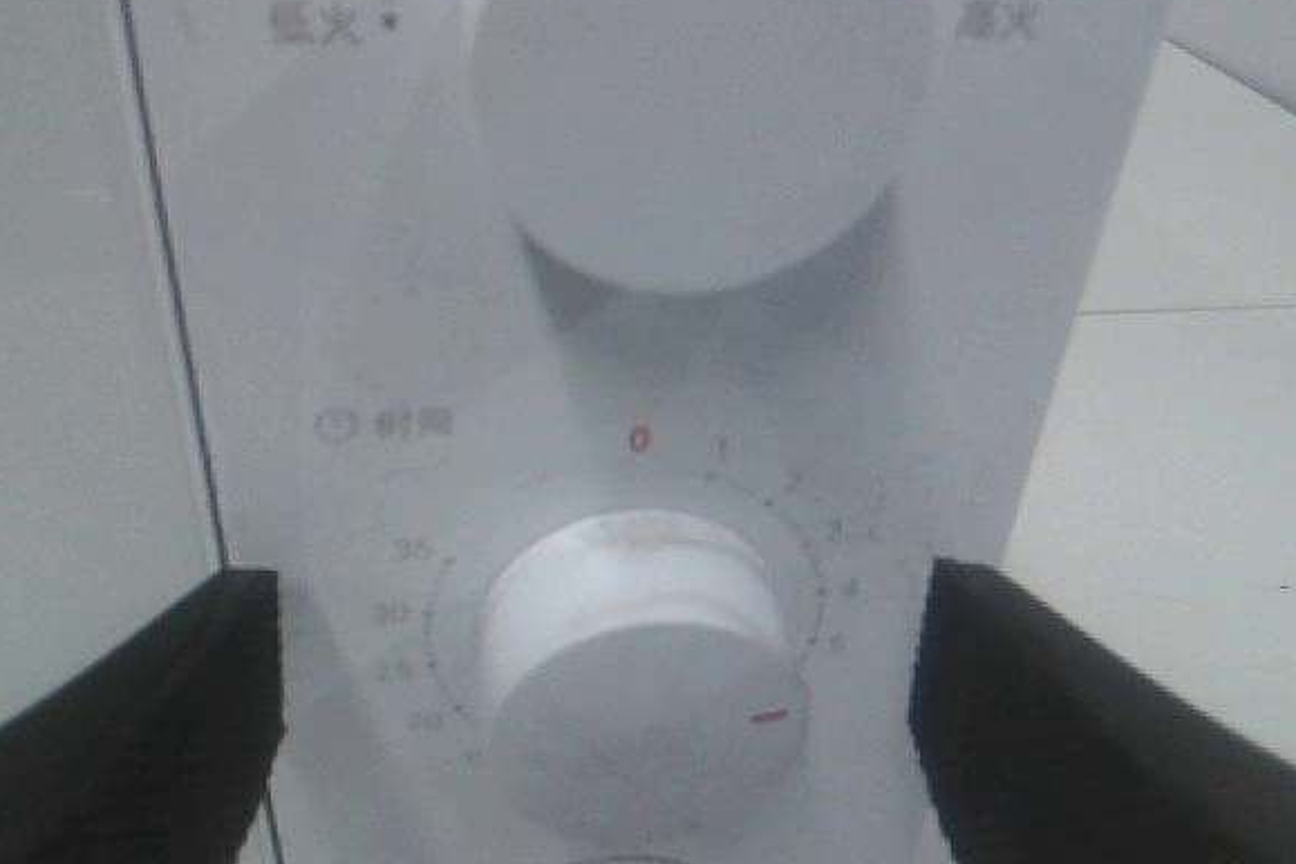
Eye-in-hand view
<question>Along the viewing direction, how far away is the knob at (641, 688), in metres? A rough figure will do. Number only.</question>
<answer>0.12</answer>
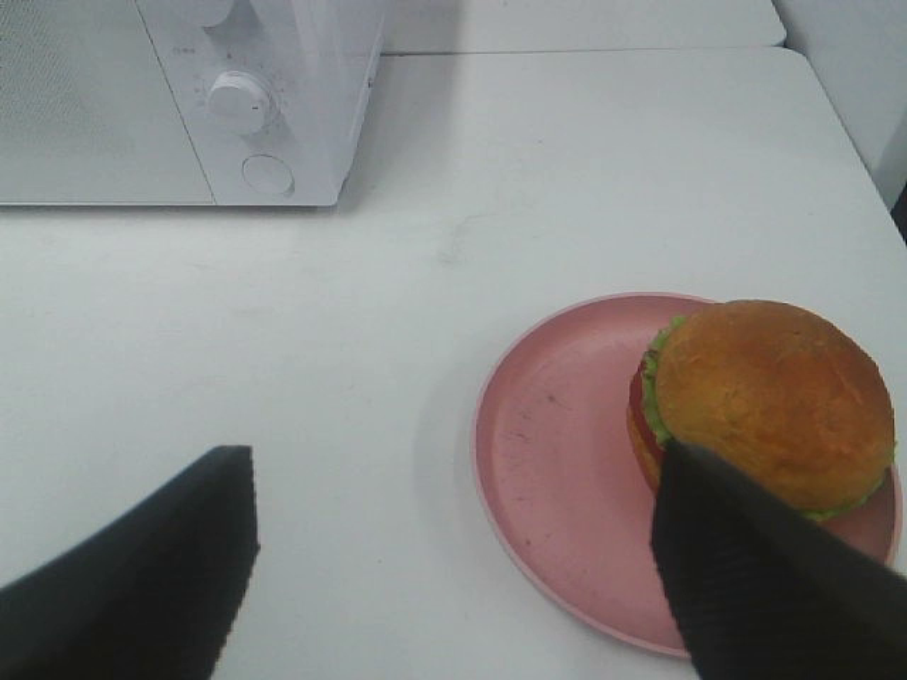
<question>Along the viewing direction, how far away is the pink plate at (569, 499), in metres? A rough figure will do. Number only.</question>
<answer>0.38</answer>
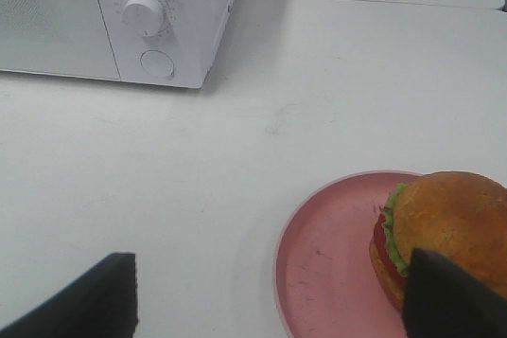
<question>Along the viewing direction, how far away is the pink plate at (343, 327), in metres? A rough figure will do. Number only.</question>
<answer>0.36</answer>
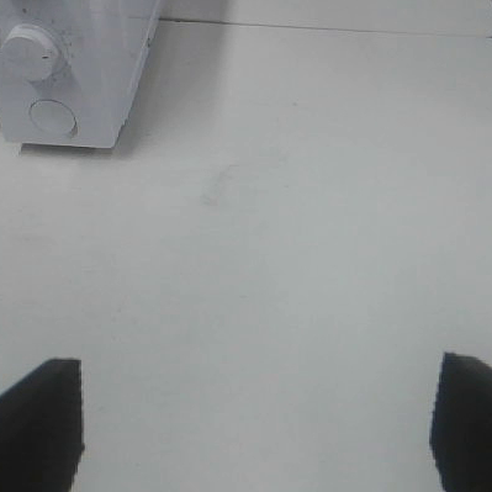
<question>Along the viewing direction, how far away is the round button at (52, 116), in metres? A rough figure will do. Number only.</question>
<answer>0.50</answer>
